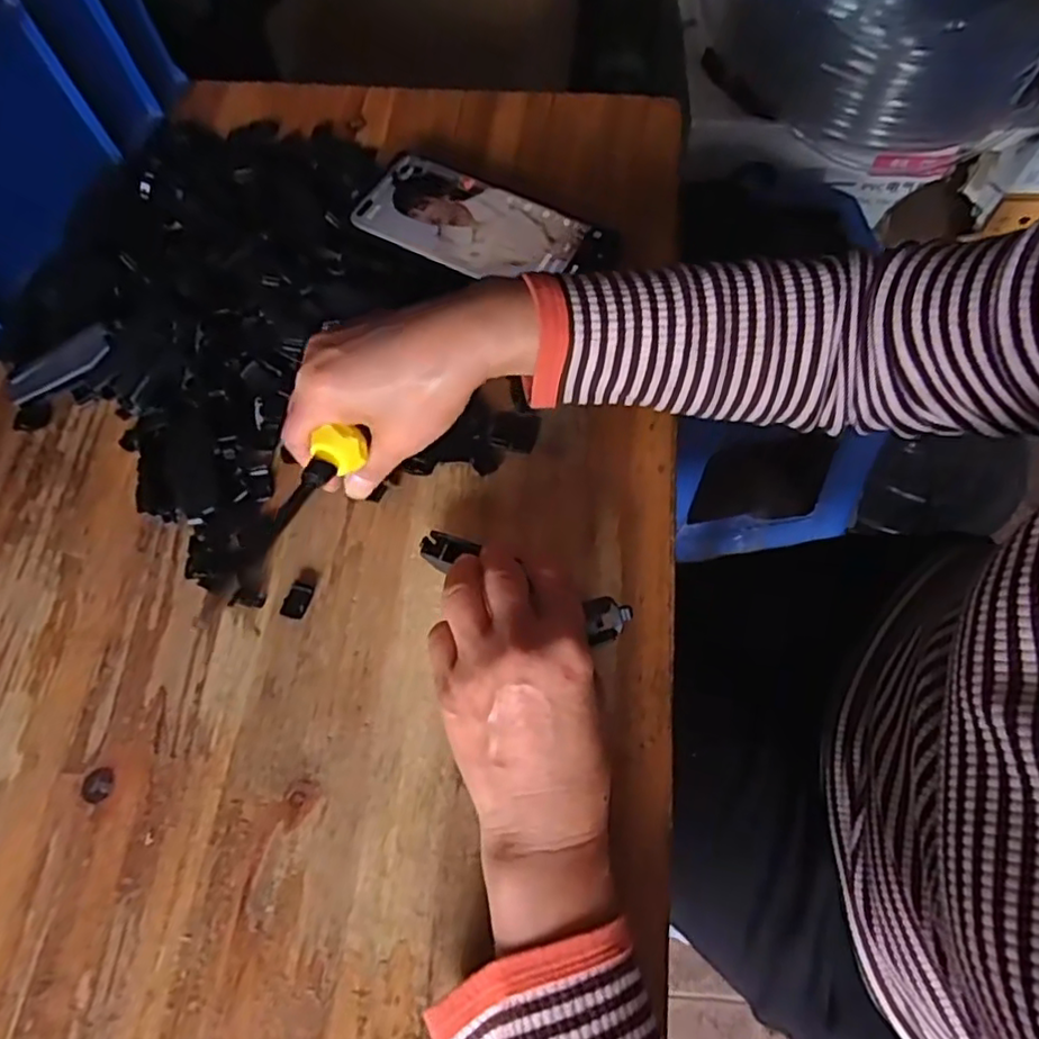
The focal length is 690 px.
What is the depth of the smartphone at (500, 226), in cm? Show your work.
Edge pixels: (381, 175), (609, 265)
Real size across the view ~ 15.4 cm
Apparent size = sqrt((609 - 381)**2 + (265 - 175)**2) = 245 px
Depth = focal length * real size / apparent size = 690 * 15.4 / 245 = 43.4 cm
